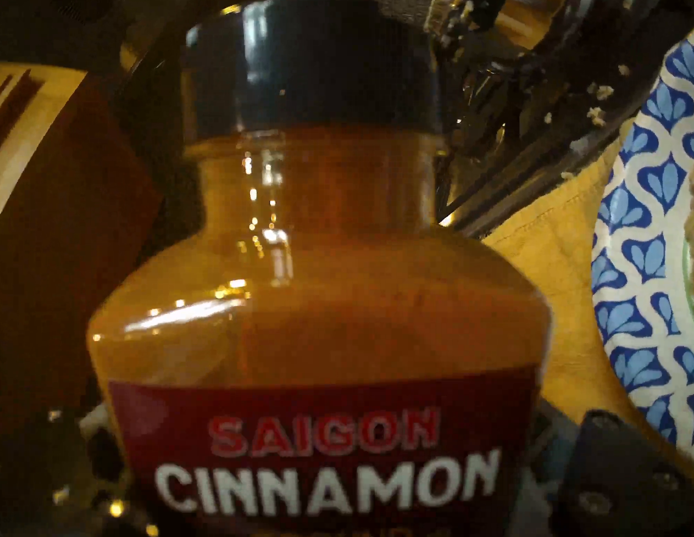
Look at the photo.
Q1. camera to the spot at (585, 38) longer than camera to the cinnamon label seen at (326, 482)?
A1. Yes

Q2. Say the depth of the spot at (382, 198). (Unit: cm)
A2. About 6.2 centimetres

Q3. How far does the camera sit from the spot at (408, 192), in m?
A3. About 0.065 metres

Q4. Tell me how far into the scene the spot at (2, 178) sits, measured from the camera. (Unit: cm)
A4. About 24.0 centimetres

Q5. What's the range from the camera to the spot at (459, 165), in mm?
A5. About 483 millimetres

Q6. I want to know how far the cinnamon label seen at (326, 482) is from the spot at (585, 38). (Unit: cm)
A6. About 35.0 centimetres

